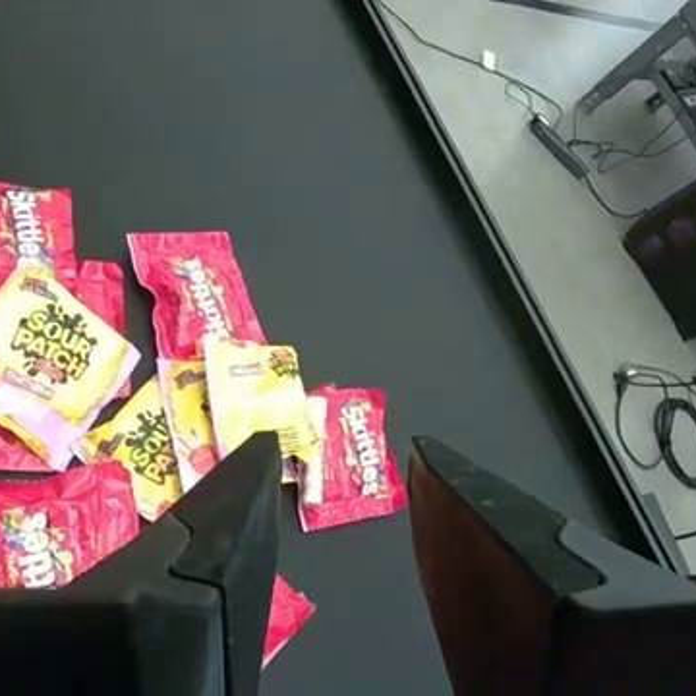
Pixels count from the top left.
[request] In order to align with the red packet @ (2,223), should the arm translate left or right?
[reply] Left
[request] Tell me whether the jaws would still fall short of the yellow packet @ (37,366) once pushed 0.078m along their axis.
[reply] Yes
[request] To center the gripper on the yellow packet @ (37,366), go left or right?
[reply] Left
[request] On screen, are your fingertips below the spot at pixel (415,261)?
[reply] Yes
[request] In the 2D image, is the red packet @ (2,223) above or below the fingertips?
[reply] Above
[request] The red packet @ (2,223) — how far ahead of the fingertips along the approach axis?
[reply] 0.252m
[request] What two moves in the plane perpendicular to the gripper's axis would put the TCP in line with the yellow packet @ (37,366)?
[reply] 0.137m to the left, 0.060m down
